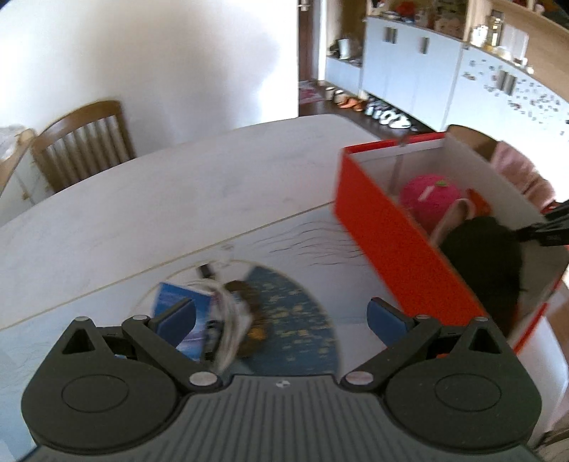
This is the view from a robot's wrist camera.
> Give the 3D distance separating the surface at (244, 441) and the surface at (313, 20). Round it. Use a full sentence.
The surface at (244, 441) and the surface at (313, 20) are 328 cm apart.
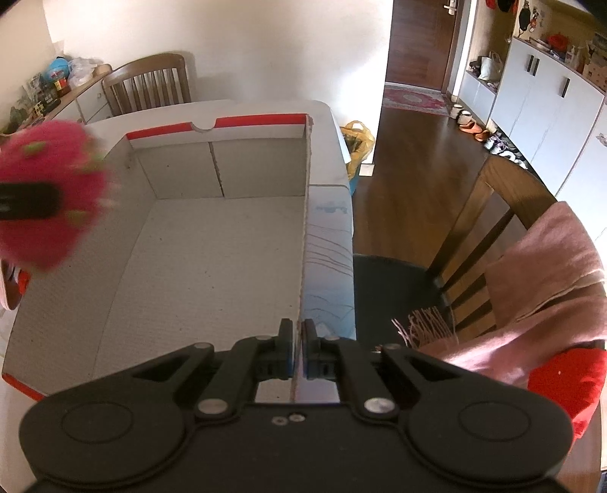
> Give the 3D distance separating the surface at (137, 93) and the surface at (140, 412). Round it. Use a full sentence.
The surface at (137, 93) and the surface at (140, 412) are 146 cm apart.
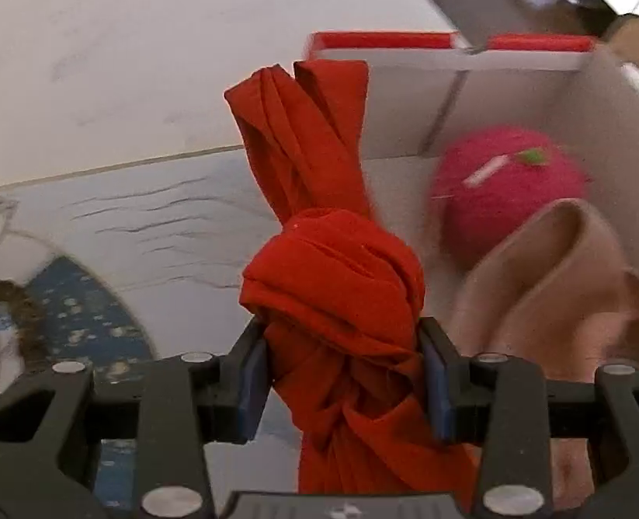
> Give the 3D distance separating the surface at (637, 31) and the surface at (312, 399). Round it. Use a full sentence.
The surface at (637, 31) and the surface at (312, 399) are 72 cm apart.
